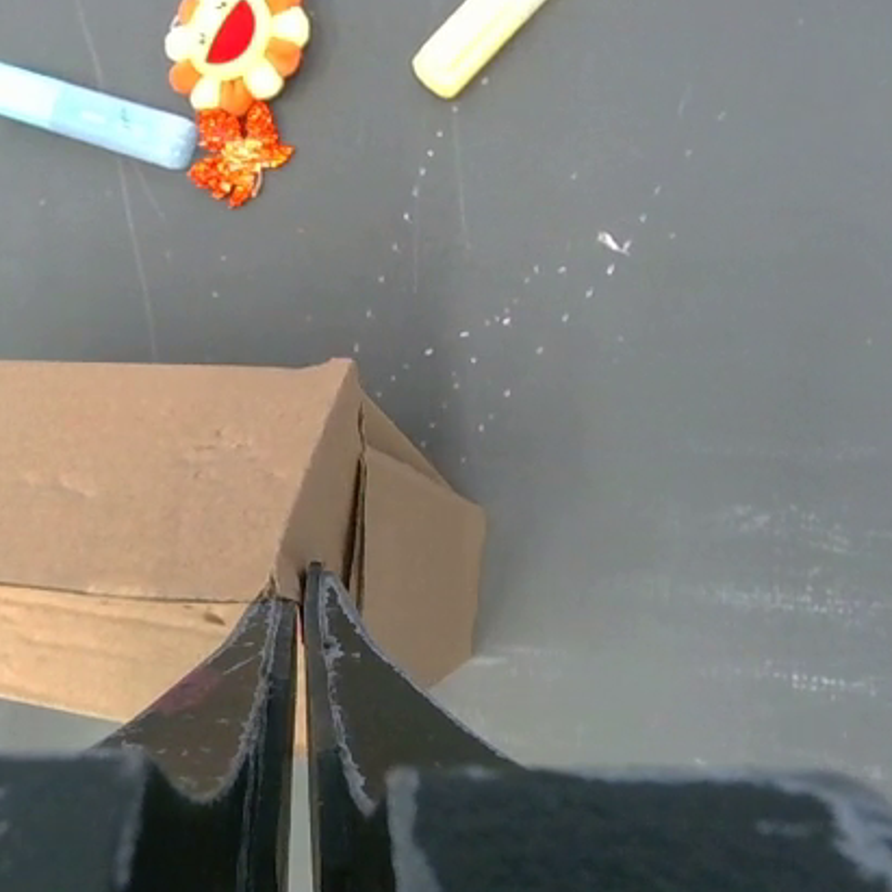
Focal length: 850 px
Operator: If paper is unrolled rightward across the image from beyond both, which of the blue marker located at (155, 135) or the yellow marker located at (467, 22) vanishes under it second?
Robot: the yellow marker
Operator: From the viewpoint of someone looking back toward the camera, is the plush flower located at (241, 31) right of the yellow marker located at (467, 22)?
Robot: yes
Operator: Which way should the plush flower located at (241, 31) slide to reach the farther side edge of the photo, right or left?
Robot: right
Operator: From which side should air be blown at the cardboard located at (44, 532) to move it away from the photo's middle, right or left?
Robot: right
